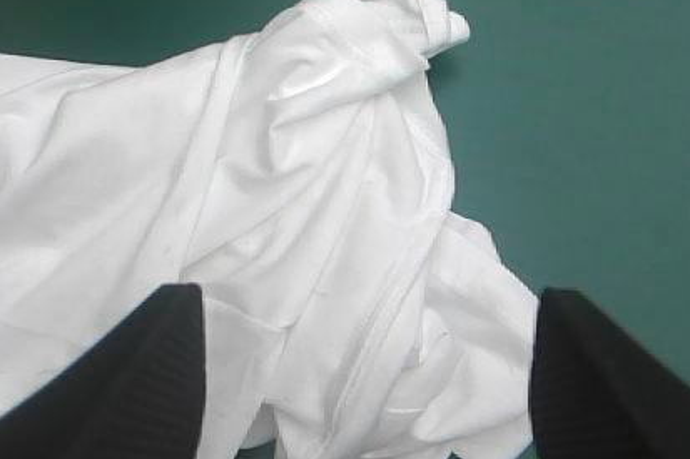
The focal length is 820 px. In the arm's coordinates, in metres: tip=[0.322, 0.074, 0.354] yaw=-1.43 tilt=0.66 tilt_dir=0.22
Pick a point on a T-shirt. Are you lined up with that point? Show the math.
T-shirt: pixel (161, 199)
Spot straight below the gripper: (392, 365)
Gap right in the image ~ -0.107 m
Gap up in the image ~ 0.072 m
Image right, in the arm's axes = (cos(yaw), sin(yaw)) = (cos(-1.43), sin(-1.43)) = (0.140, -0.990)
Image up, in the arm's axes = (-sin(yaw), cos(yaw)) = (0.990, 0.140)
Move = gap right * image right + gap up * image up = -0.107 * (0.140, -0.990) + 0.072 * (0.990, 0.140) = (0.056, 0.116) m
New position = tip + move = (0.322, 0.074) + (0.056, 0.116) = (0.378, 0.190) m
Length of the move = sqrt(0.056**2 + 0.116**2) = 0.129 m
Lined up (within 0.02 m)? 0.129 >= 0.02, so no
